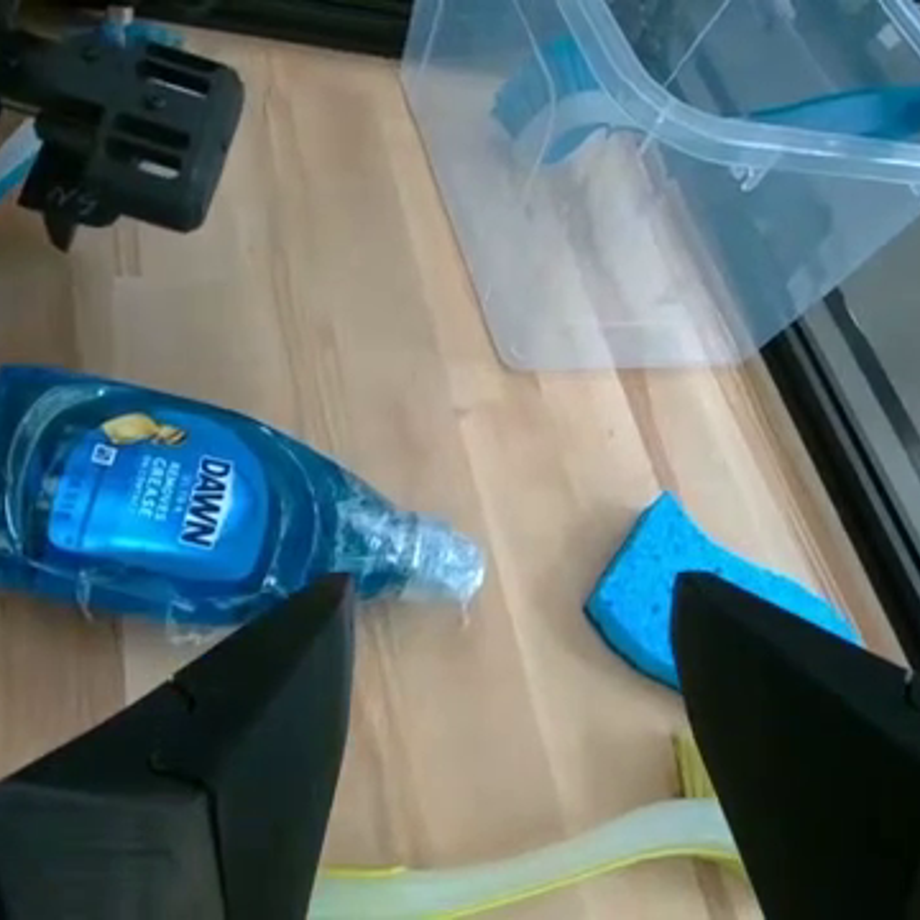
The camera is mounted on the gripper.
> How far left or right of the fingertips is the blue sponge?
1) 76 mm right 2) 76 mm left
1) 76 mm right
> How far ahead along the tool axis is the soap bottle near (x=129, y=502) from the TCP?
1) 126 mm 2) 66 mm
1) 126 mm
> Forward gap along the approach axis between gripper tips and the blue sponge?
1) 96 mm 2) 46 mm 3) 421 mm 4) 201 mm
4) 201 mm
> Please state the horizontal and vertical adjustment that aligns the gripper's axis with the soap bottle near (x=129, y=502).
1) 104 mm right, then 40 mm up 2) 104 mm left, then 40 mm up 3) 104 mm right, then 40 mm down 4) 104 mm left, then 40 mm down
4) 104 mm left, then 40 mm down
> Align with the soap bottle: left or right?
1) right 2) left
2) left
